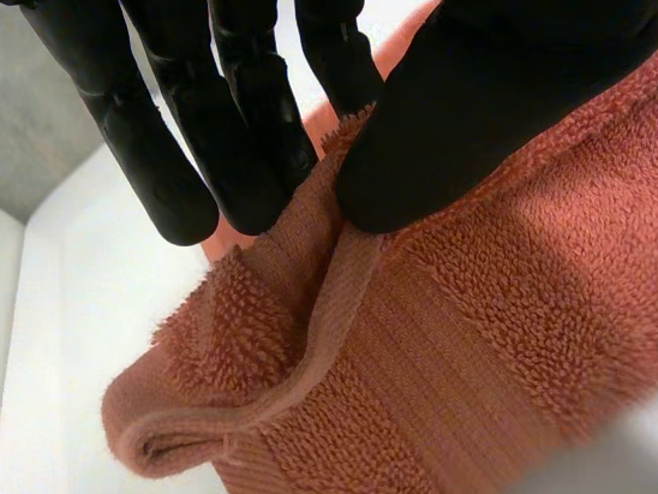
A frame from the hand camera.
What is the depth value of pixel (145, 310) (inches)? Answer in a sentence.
The estimated depth of pixel (145, 310) from the camera is 12.0 inches.
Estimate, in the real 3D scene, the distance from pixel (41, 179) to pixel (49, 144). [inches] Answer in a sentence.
Between pixel (41, 179) and pixel (49, 144), the distance is 1.9 inches.
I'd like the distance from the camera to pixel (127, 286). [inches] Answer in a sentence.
The camera depth at pixel (127, 286) is 13.2 inches.
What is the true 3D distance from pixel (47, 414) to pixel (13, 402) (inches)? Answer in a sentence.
Pixel (13, 402) lies at a distance from pixel (47, 414) of about 2.2 inches.
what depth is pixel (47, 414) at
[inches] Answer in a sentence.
The camera depth at pixel (47, 414) is 11.7 inches.
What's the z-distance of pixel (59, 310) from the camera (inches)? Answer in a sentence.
The camera sees pixel (59, 310) at a depth of 14.8 inches.
